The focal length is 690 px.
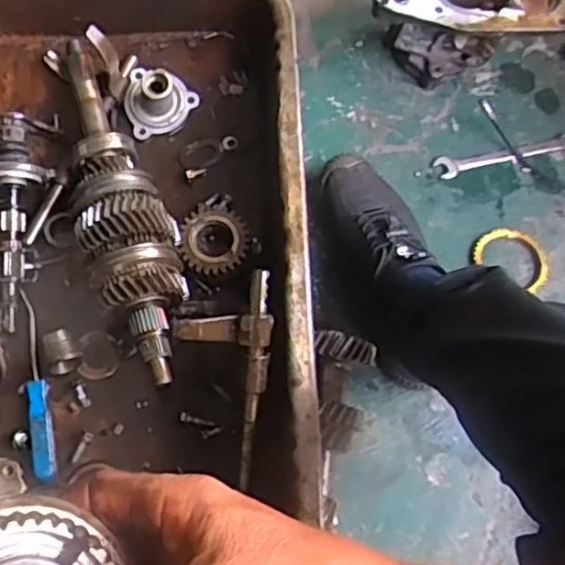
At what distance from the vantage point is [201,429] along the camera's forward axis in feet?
2.220

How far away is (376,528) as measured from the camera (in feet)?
2.253

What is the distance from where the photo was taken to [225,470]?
2.199 ft

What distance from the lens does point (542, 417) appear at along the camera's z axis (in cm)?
41.5

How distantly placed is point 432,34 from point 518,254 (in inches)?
10.03

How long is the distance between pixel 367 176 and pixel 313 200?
0.203 ft

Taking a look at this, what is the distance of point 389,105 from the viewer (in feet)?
2.653

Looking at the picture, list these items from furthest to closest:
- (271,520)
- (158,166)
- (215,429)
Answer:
(158,166) > (215,429) > (271,520)

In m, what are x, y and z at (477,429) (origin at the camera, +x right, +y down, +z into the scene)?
(0.122, 0.094, 0.471)

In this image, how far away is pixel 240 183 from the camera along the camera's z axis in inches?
30.16

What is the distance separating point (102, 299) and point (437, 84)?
461 millimetres

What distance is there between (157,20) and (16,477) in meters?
0.510

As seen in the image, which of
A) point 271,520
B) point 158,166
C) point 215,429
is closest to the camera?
point 271,520

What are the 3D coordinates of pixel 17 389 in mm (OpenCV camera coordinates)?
(-262, 106, 656)

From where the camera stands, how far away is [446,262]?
0.767 meters

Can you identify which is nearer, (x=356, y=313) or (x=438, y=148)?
(x=356, y=313)

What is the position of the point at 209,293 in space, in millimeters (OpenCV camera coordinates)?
(-77, 11, 710)

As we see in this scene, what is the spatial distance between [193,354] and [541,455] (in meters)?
0.371

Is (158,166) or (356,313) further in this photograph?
(158,166)

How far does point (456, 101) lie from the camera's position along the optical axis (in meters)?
0.826

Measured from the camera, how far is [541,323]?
45.7 centimetres

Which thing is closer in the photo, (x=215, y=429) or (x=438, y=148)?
(x=215, y=429)

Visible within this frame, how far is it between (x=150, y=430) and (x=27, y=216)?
25.1cm
